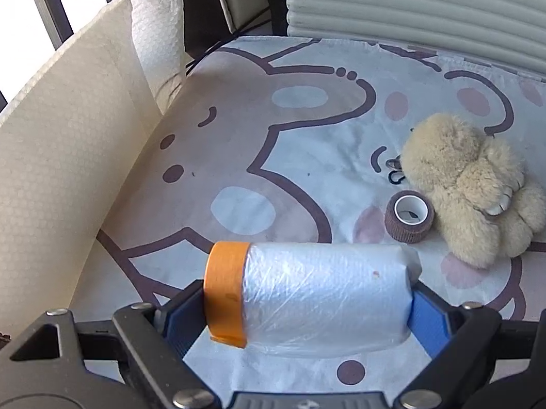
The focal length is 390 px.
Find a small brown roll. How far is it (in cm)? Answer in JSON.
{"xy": [410, 216], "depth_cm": 33.5}
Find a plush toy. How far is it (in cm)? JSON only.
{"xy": [473, 197], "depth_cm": 29.6}
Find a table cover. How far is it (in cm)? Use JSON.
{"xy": [257, 131], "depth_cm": 41.5}
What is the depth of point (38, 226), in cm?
27.9
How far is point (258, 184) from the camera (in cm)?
37.1
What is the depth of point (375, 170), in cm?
37.9
